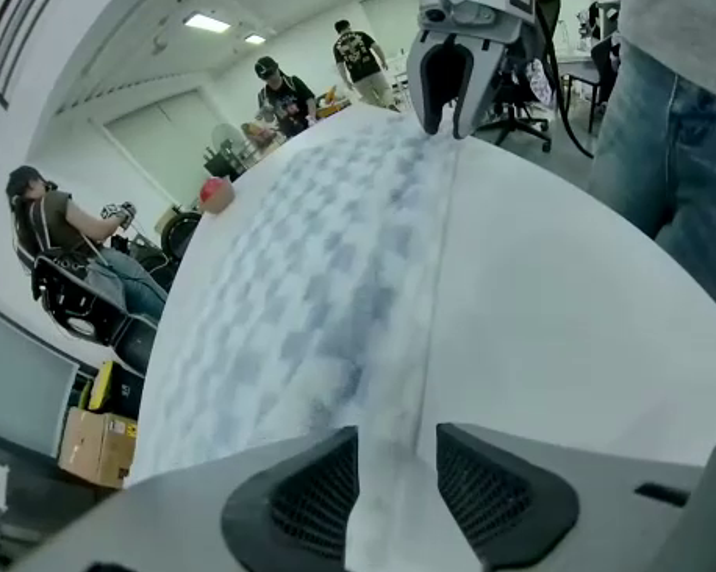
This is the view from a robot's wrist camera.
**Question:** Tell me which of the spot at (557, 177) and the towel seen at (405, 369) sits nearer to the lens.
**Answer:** the towel seen at (405, 369)

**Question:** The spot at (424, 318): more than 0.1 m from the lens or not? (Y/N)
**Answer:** Y

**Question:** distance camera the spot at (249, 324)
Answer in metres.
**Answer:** 0.210 m

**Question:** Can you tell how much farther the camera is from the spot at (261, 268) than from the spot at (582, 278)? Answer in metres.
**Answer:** 0.153 m

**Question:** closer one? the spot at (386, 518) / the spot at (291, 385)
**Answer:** the spot at (386, 518)

